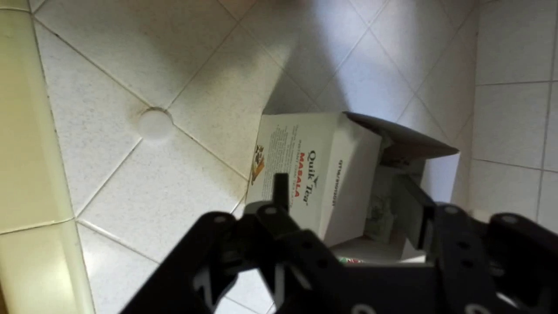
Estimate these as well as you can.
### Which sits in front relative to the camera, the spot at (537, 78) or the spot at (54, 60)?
the spot at (54, 60)

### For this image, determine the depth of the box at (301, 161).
250 mm

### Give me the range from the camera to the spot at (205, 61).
283 mm

